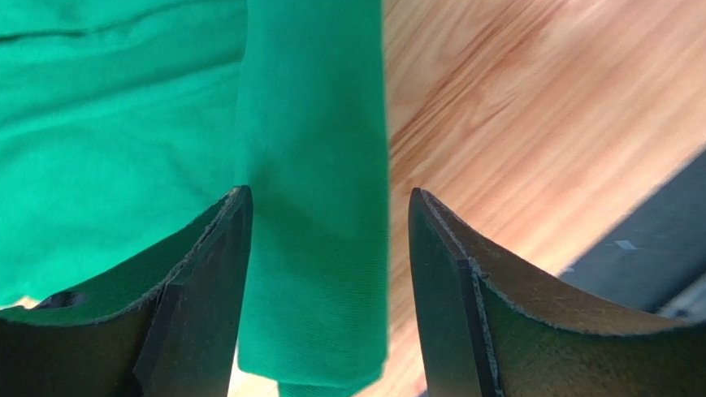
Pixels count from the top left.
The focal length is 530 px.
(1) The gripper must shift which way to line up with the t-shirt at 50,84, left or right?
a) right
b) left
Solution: b) left
